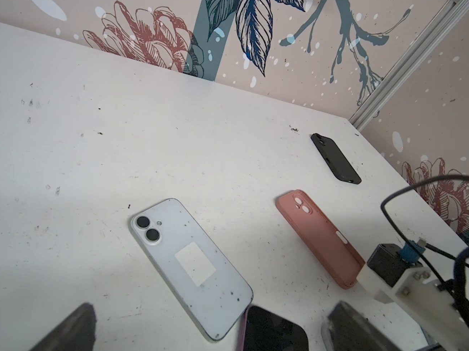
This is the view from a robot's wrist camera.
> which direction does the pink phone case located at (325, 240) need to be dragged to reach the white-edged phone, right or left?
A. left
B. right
A.
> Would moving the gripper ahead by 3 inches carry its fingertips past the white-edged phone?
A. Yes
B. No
B.
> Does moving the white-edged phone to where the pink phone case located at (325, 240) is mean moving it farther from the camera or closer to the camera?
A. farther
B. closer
A.
